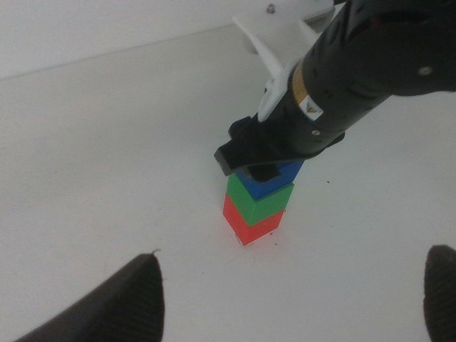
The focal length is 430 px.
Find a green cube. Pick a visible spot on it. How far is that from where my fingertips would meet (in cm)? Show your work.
Where the fingertips would meet: pixel (293, 283), depth: about 11.9 cm
Green cube: pixel (263, 208), depth: about 45.7 cm
Ahead = object depth - fingertip depth = 45.7 - 11.9 = 33.8 cm
Right of the fingertips: about -2.0 cm
Down from the fingertips: about 0.9 cm
Total distance = sqrt(ahead^2 + right^2 + down^2) = sqrt(33.8^2 + (-2.0)^2 + 0.9^2) = 33.9 cm
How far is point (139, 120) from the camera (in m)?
0.601
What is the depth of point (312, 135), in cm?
30.4
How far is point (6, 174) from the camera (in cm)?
51.2
